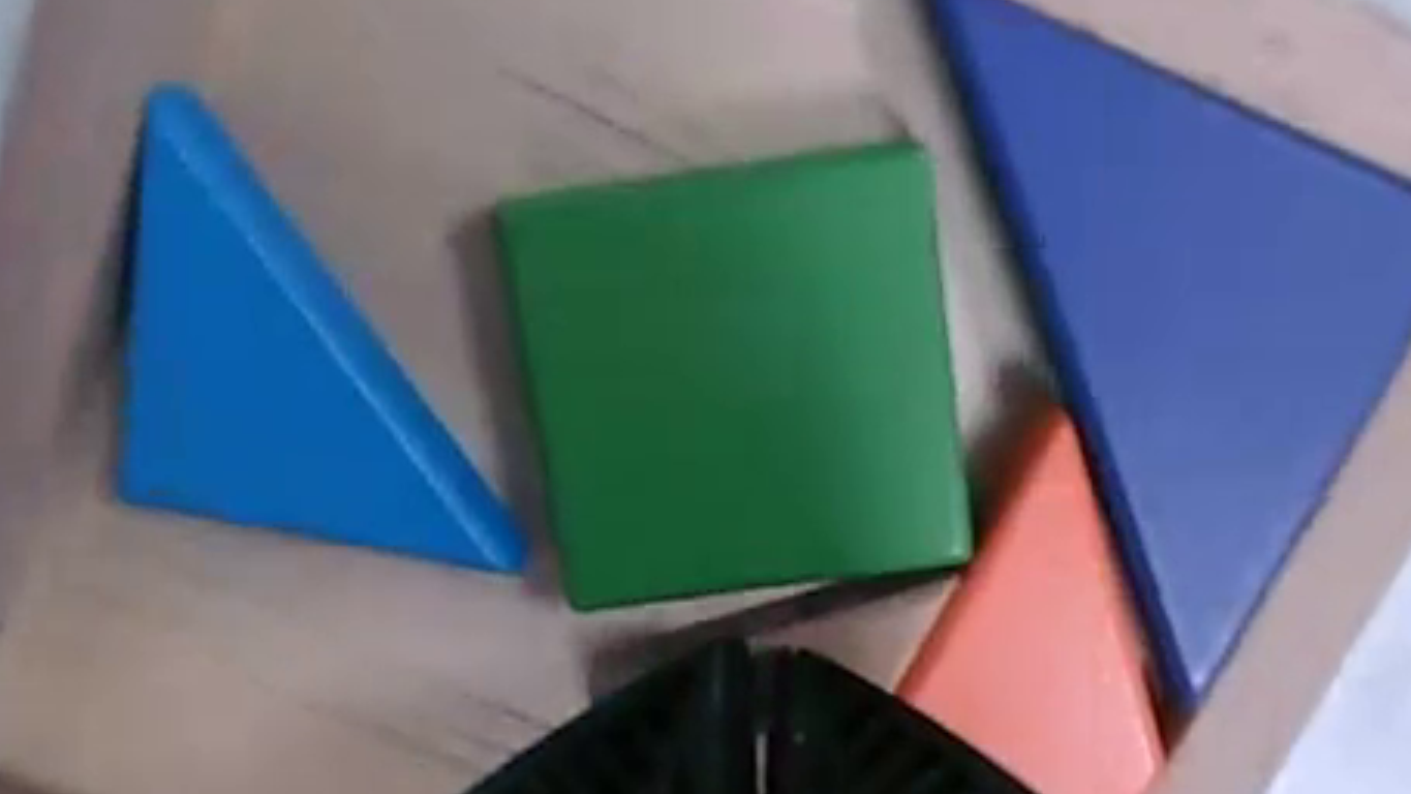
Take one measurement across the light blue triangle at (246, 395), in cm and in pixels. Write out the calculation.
Actual size ≈ 2.6 cm
Edge pixels: (118, 491), (359, 311)
Size in pixels = √((359 − 118)² + (491 − 311)²) = 301 px
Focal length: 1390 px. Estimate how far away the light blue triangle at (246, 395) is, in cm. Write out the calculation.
Depth = focal length × actual size ÷ size in pixels = 1390 × 2.6 ÷ 301 = 12.0 cm
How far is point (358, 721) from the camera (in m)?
0.130
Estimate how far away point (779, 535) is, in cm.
11.7
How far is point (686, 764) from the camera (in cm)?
11.2
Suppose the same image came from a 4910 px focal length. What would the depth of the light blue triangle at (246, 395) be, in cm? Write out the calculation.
Depth = focal length × actual size ÷ size in pixels = 4910 × 2.6 ÷ 301 = 42.4 cm
